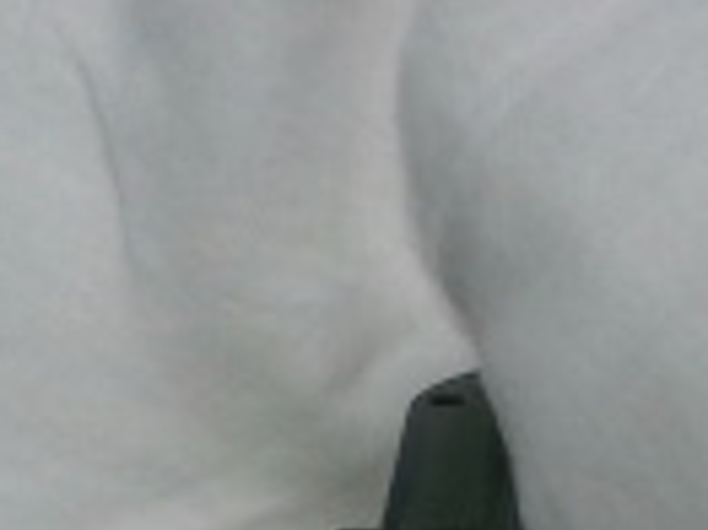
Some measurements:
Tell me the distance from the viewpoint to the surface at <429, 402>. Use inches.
3.6 in
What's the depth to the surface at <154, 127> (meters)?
0.111 m
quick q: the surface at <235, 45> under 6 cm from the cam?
no
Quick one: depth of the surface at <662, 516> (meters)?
0.070 m
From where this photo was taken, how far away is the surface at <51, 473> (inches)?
4.4 in
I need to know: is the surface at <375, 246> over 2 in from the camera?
yes
